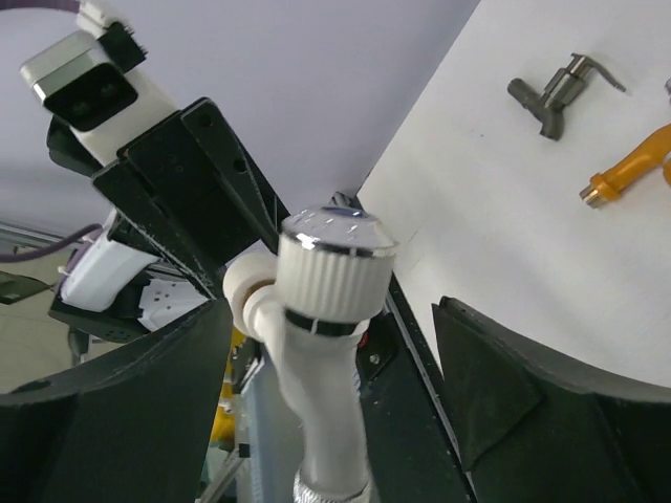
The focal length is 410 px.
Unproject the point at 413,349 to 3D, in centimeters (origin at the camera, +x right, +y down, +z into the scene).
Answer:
(9.8, 11.9, 52.3)

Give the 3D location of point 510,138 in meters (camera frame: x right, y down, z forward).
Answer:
(0.202, -0.138, 0.475)

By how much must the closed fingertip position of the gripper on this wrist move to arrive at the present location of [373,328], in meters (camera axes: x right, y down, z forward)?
(0.055, 0.086, 0.444)

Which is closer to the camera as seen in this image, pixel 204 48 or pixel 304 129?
pixel 204 48

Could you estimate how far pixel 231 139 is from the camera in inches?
9.62

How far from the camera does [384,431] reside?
518 millimetres

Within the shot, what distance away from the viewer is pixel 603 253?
0.35 m

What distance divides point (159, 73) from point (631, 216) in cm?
65.6

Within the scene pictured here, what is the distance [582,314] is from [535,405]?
330 millimetres

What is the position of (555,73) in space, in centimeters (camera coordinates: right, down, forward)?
(23.9, -20.0, 44.4)

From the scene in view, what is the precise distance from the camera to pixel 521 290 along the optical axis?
40.7 cm

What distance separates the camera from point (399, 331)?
1.814 ft

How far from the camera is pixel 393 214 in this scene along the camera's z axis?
0.65 metres

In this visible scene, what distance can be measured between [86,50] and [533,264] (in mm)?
395

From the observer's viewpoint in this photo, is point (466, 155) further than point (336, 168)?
No

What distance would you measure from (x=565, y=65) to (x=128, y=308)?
0.60 metres

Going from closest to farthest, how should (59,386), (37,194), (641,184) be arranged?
1. (59,386)
2. (641,184)
3. (37,194)

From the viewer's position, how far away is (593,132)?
38.5 cm

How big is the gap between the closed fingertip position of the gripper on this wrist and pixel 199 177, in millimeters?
158

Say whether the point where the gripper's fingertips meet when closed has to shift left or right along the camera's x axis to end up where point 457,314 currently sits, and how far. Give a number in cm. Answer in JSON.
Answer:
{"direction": "right", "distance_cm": 3.7}

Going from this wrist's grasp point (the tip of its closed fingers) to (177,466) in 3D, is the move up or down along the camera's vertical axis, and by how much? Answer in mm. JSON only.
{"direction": "down", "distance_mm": 32}

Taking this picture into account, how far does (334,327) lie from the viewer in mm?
131

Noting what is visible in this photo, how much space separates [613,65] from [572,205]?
141 millimetres

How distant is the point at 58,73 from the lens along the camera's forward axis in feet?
0.66

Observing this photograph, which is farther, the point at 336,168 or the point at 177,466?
the point at 336,168

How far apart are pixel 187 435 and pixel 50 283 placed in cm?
69.5

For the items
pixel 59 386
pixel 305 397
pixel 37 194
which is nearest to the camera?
pixel 59 386
